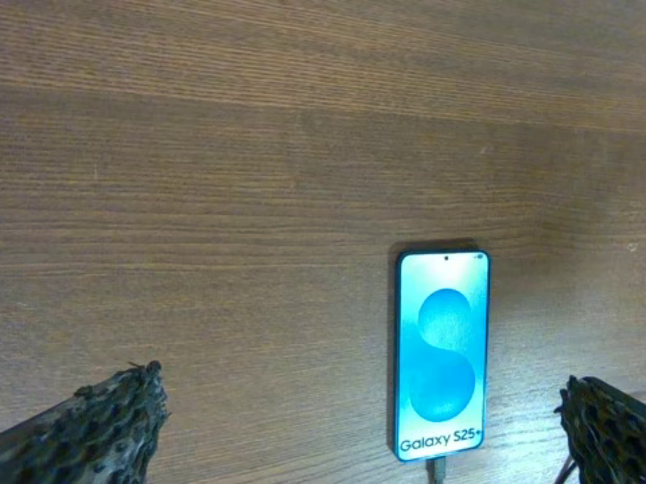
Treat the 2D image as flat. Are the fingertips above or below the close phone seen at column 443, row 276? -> Below.
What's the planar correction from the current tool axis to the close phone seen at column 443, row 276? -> 5.3 centimeters right and 9.1 centimeters down.
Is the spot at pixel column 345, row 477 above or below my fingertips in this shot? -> Below.
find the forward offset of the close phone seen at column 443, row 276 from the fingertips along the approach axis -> 20.7 centimeters.
